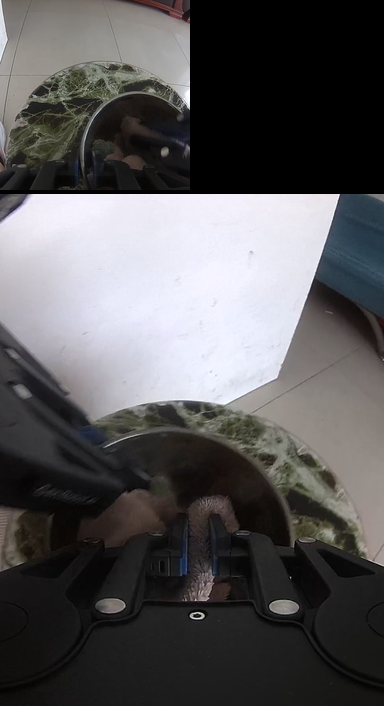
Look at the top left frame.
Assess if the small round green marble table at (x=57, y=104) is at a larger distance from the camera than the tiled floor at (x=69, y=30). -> no
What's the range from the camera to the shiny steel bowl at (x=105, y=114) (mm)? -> Roughly 153 mm.
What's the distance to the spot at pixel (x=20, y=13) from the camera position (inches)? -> I'd estimate 42.8 in.
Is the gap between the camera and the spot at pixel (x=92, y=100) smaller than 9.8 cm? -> no
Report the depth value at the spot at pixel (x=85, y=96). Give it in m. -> 0.232 m or so.
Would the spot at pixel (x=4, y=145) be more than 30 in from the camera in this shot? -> no
